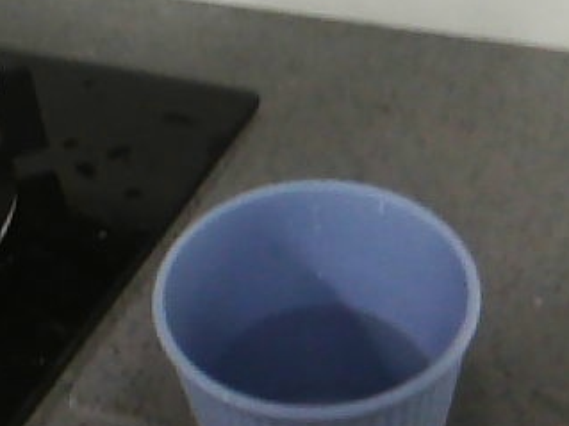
nearer to lens (point (466, 405) / point (177, 54)) - Point (466, 405).
point (150, 287) distance from lens - 0.37 m.
deeper object, point (375, 20) vs point (305, 309) - Point (375, 20).
